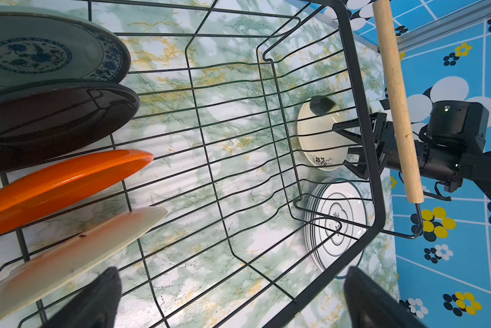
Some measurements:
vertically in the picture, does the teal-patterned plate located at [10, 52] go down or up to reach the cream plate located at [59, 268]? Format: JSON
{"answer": "down"}
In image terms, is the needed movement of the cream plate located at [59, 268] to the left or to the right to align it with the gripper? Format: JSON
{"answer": "right"}
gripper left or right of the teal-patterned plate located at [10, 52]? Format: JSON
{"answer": "right"}
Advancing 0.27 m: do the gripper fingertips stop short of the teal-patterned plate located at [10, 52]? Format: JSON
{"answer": false}
